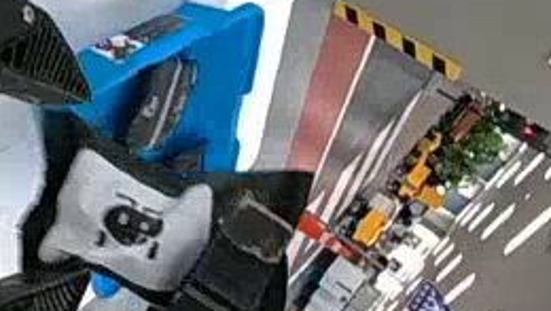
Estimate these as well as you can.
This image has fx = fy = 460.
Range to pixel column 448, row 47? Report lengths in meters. about 2.42 meters
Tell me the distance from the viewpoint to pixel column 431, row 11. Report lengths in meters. about 2.39 meters
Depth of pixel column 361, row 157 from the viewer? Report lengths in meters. about 6.03 meters
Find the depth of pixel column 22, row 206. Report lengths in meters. about 0.42 meters
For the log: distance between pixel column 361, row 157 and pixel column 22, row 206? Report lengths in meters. about 5.76 meters
